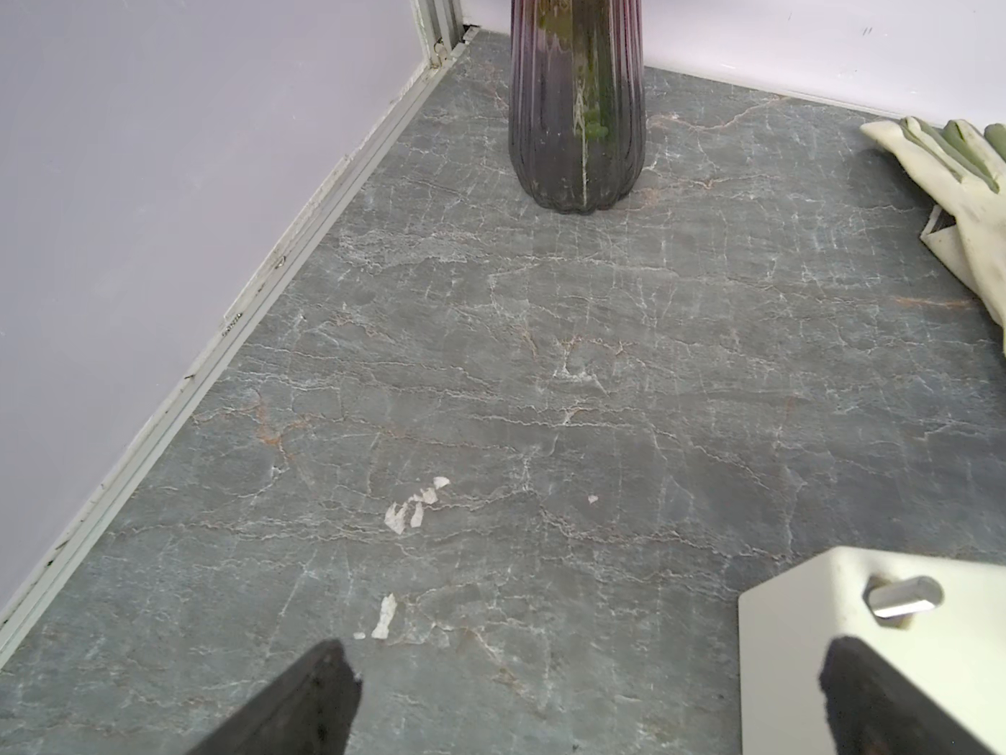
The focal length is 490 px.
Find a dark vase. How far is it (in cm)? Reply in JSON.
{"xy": [578, 123], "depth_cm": 32.9}
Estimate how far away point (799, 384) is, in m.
0.303
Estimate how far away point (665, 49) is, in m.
0.459
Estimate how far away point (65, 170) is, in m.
0.254
